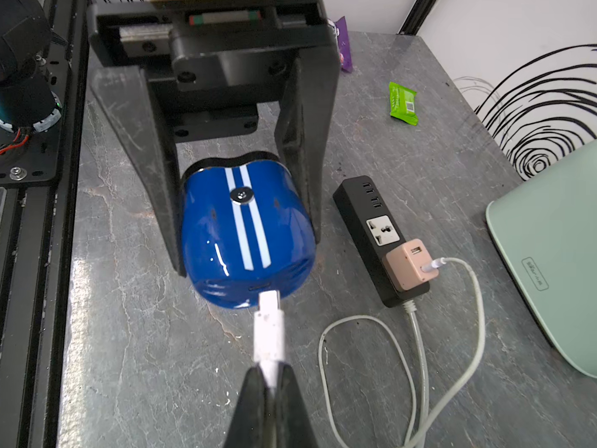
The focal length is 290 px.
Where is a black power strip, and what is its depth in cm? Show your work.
Location: (374, 232)
Edges: (357, 249), (398, 229)
Apparent size = √((398 - 357)² + (249 - 229)²) = 46 px
True size ≈ 5.7 cm
Distance = focal length × true size / apparent size = 290 × 5.7 / 46 = 35.9 cm
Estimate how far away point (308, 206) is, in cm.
13.1
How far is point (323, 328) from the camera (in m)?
0.317
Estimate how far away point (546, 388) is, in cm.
33.7
